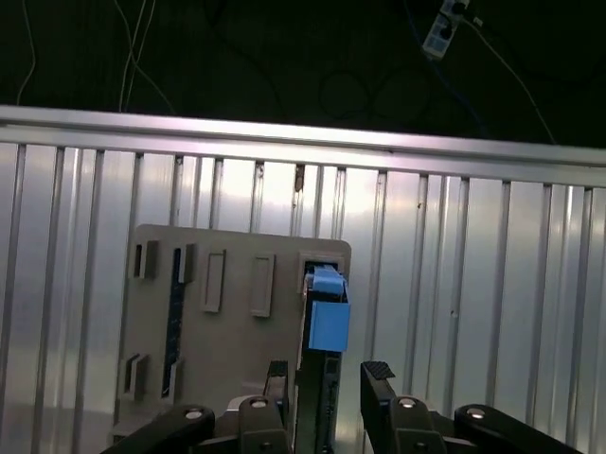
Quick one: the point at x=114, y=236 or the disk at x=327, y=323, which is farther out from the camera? The point at x=114, y=236.
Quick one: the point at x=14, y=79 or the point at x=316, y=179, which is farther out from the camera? The point at x=14, y=79.
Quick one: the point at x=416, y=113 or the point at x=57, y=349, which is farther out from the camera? The point at x=416, y=113.
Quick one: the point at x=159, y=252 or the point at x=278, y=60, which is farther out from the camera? The point at x=278, y=60.
